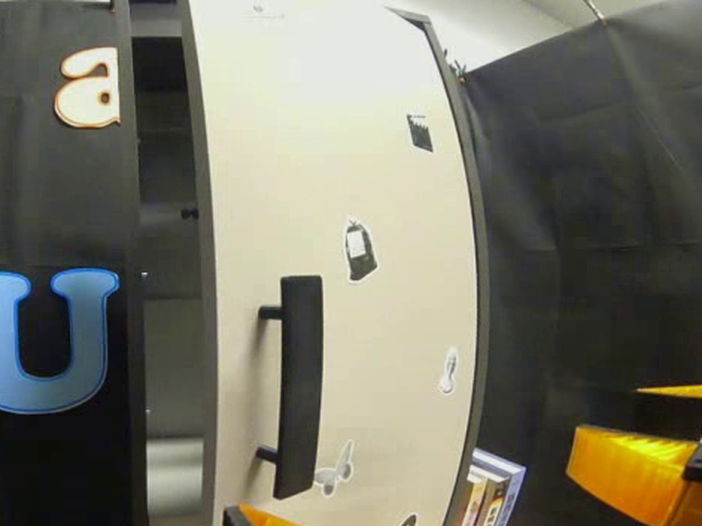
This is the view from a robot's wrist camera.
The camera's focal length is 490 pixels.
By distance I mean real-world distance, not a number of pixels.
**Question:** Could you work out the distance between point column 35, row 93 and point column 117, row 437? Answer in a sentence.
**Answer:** It comes to 31.5 inches.

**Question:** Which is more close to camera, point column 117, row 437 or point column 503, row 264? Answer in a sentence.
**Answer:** Point column 117, row 437 is the nearer one.

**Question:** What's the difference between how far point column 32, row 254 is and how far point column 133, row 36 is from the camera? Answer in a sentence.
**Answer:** Point column 32, row 254 sits 10.8 inches further back.

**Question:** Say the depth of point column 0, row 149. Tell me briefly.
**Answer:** 27.0 inches, roughly.

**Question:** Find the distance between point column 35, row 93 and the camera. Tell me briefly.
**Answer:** Estimated at 29.1 inches.

